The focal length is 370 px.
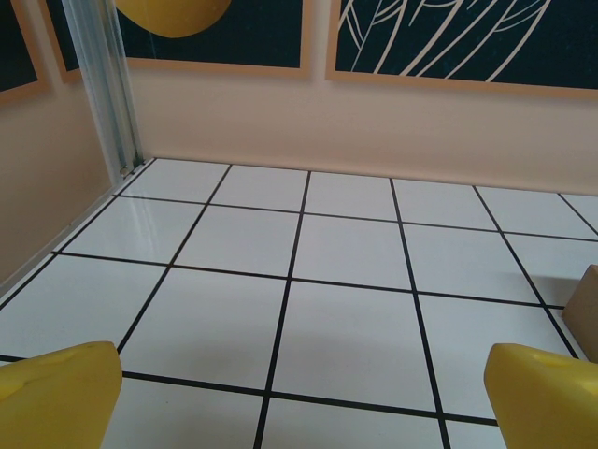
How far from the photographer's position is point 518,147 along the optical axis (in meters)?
0.455

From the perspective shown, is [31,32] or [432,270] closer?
[432,270]

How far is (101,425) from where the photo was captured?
8.7 centimetres

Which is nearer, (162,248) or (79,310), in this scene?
(79,310)

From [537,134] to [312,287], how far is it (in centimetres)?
35.7

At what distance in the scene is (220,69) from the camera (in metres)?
0.447

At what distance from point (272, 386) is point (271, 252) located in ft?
0.424

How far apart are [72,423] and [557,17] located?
0.509 m

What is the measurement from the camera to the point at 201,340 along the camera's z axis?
0.804 feet

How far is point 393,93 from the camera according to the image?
1.439 ft

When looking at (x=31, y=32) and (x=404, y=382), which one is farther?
(x=31, y=32)

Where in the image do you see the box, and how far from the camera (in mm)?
[587, 297], 253 mm

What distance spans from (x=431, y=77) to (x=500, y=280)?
9.75 inches

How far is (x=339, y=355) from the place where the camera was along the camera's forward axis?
0.239 m

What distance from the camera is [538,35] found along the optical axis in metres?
0.390

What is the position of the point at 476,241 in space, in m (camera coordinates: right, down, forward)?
(0.170, 0.014, 0.350)

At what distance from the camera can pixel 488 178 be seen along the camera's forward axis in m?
0.480

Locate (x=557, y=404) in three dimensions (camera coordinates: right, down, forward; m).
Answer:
(0.050, 0.034, 0.070)
